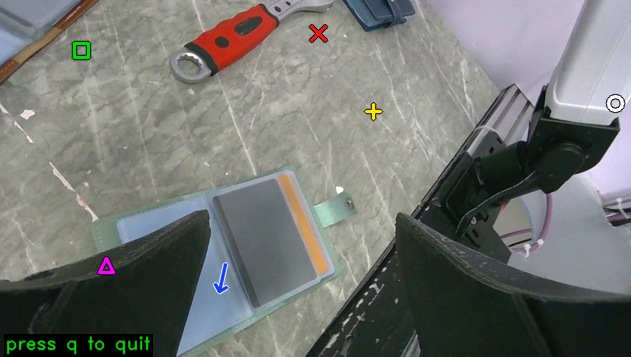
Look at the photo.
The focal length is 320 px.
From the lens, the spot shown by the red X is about 38.6 centimetres away.
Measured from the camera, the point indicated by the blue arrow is 21.9 centimetres away.
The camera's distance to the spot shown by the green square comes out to 24.4 centimetres.
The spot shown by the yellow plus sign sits 38.0 centimetres from the camera.
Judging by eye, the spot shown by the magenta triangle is 8.4 centimetres from the camera.
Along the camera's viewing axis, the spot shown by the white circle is 27.5 centimetres out.
